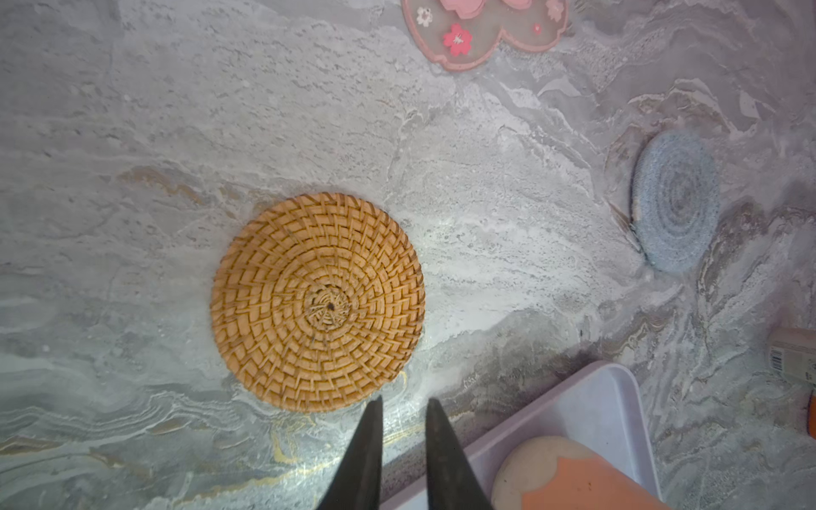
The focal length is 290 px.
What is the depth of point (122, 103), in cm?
12.3
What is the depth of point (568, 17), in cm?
19.9
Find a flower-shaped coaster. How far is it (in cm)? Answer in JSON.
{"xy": [457, 29], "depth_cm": 17.0}
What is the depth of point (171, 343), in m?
0.133
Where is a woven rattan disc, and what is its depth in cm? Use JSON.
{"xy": [318, 305], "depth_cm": 15.0}
